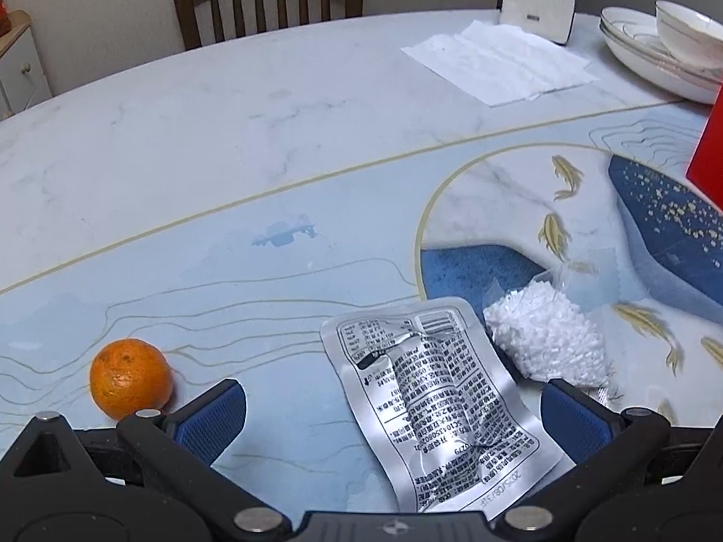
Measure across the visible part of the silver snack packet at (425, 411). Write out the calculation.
Actual size: about 6.0 cm
Edge pixels: (367, 440), (507, 372)
Apparent size = sqrt((507 - 367)^2 + (440 - 372)^2) = 156 px
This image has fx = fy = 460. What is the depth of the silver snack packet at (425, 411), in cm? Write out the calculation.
Distance from the camera = focal length * actual size / apparent size = 460 * 6.0 / 156 = 17.7 cm
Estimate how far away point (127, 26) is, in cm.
84.5
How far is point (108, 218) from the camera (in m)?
0.264
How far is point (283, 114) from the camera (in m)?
0.345
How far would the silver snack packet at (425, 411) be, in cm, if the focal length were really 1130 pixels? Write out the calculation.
Distance from the camera = focal length * actual size / apparent size = 1130 * 6.0 / 156 = 43.5 cm
